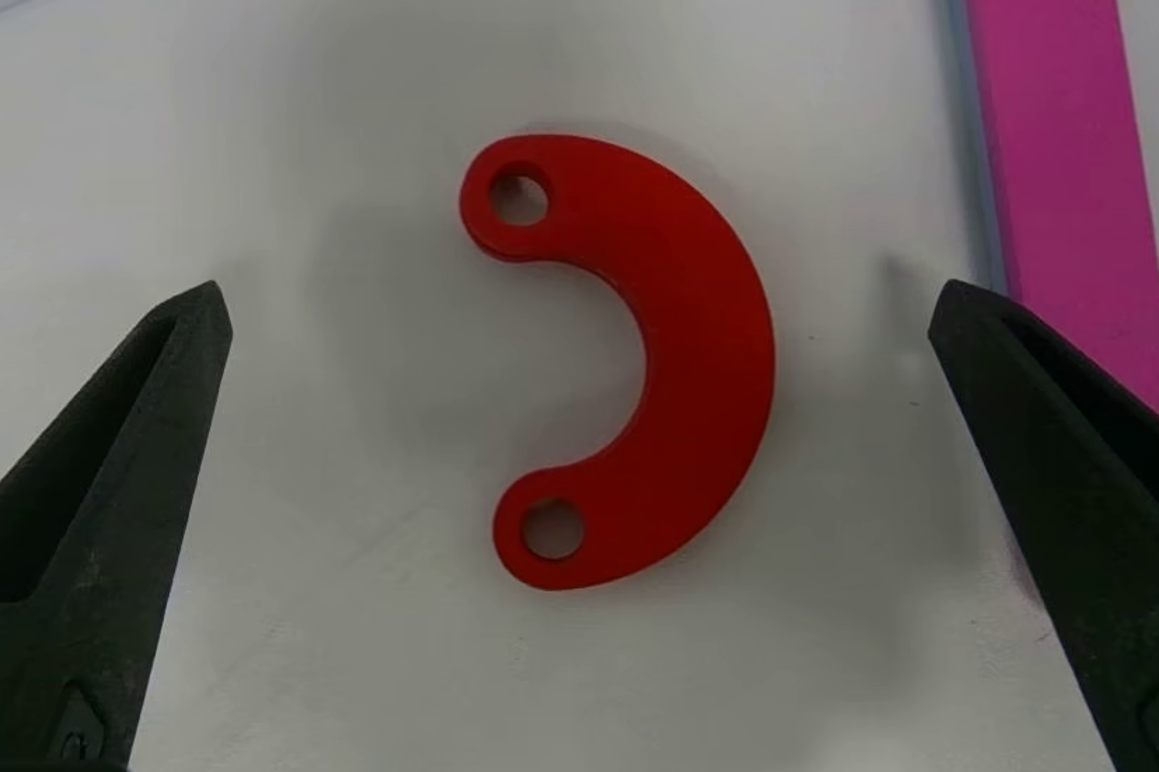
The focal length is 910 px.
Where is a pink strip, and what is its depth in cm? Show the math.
Location: (1048, 46)
Endpoints: (988, 153), (1136, 129)
Size in the image = √((1136 - 988)² + (153 - 129)²) = 150 px
Physical size ≈ 2.0 cm
Distance = focal length · physical size / size in the image = 910 · 2.0 / 150 = 12.1 cm
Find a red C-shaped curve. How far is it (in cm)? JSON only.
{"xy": [631, 226], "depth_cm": 13.5}
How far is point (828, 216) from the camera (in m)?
0.14
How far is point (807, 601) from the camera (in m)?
0.14
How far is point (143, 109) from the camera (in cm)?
15.0
